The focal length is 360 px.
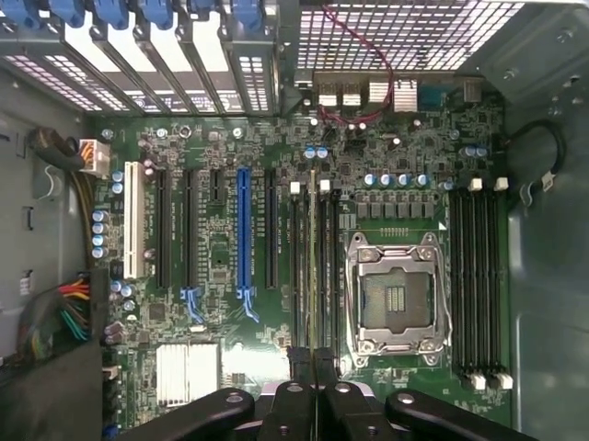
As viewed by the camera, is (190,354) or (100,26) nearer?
(100,26)

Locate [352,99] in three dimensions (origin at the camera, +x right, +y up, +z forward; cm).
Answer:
(4.4, 9.4, 27.1)

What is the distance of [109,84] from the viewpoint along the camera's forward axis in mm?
223

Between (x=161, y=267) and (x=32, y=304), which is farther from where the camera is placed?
(x=161, y=267)

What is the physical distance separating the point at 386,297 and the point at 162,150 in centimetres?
20.7

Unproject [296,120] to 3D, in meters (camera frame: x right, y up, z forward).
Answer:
(0.002, 0.081, 0.283)

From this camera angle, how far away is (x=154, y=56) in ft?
0.62

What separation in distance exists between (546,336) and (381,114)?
7.76 inches

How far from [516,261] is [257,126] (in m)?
0.23

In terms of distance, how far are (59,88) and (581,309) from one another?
1.147ft

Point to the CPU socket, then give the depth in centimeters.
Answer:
(398, 298), 27.8 centimeters

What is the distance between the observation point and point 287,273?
278mm

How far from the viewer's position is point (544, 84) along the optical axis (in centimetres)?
21.1

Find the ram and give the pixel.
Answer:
[313, 266]

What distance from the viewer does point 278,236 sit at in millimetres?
278

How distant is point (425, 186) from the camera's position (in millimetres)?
283

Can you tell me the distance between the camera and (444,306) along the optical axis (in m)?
0.28

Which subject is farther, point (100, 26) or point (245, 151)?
point (245, 151)

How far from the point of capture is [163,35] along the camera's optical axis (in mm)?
174
